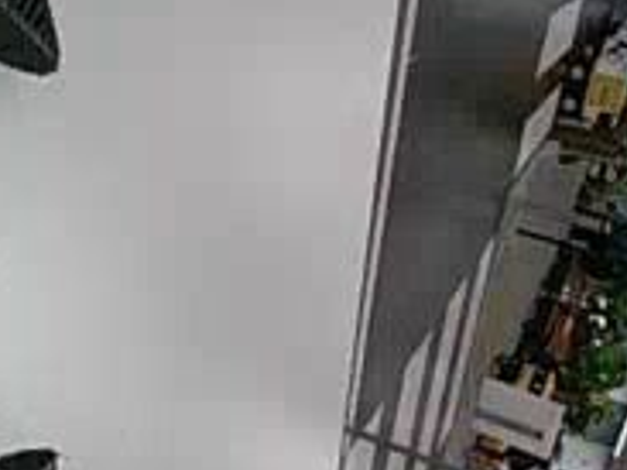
What distance is the point at (x=364, y=12) from the camera at? Answer in meters.
0.42
Of the two, the point at (x=539, y=190) and the point at (x=580, y=440), which one is farther back?
point at (x=580, y=440)
i need the depth for the point at (x=378, y=265)
Answer in meters.
3.47
What distance is the point at (x=361, y=392) from the camera at? Answer in meters.
3.81
Where along the depth axis is the point at (x=279, y=337), counting from the camera? Answer in meters.
0.44
what depth is the point at (x=340, y=200) at
Answer in meters.
0.47
Measure the point at (x=361, y=392) to the point at (x=340, y=200), straight line. Answer in meters.
3.45
